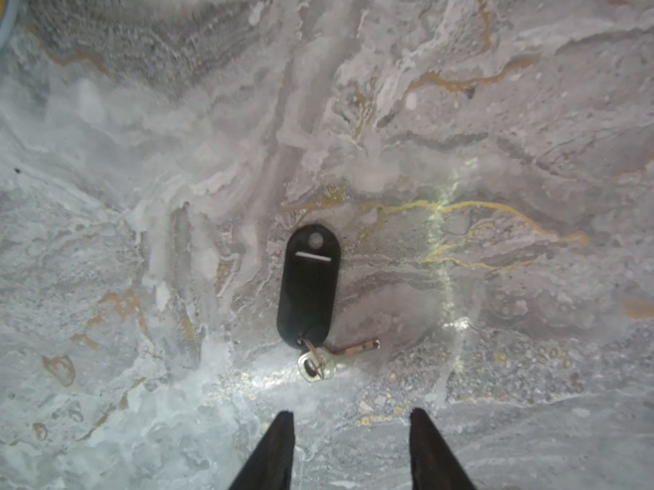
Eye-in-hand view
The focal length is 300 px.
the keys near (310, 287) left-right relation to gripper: left
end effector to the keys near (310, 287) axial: 0.042 m
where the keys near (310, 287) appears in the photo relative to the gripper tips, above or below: above
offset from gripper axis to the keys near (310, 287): 0.014 m to the left and 0.022 m up
